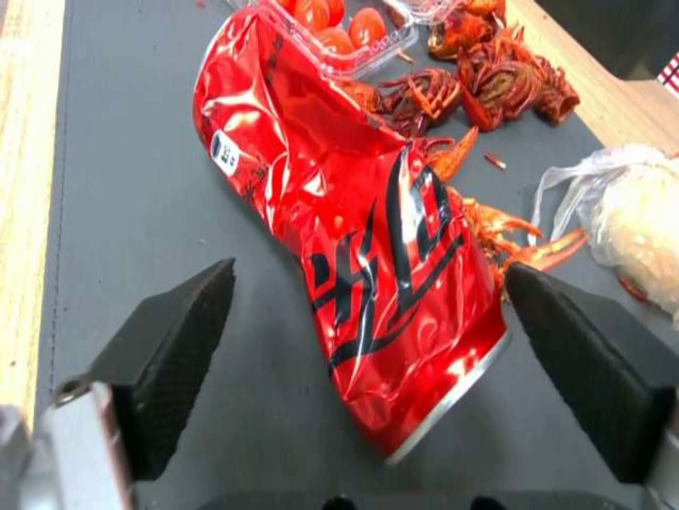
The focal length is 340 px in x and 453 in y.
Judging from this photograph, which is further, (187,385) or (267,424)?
(267,424)

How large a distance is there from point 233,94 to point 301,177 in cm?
3.8

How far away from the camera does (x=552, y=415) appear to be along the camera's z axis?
15.1cm

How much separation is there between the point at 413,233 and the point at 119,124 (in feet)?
0.49

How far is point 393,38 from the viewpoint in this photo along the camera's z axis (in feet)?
0.73

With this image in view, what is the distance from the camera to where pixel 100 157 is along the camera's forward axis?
152 millimetres

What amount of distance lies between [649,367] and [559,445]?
0.09 meters

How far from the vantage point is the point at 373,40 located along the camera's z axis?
0.23 meters

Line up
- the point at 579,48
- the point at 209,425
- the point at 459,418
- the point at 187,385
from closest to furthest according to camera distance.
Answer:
the point at 187,385, the point at 209,425, the point at 459,418, the point at 579,48

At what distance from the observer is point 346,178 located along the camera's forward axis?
0.387 ft

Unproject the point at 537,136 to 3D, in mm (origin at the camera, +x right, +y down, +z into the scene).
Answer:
(159, -72, 274)

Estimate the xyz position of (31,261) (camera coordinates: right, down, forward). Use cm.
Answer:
(-11.3, 0.1, 12.4)

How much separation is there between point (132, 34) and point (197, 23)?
0.131 feet

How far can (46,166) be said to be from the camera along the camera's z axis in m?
0.14

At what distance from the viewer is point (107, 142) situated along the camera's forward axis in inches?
6.22

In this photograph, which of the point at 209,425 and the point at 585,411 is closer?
the point at 585,411

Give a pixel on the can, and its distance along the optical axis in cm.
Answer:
[354,212], 11.3 cm

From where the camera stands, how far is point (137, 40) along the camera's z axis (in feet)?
0.65
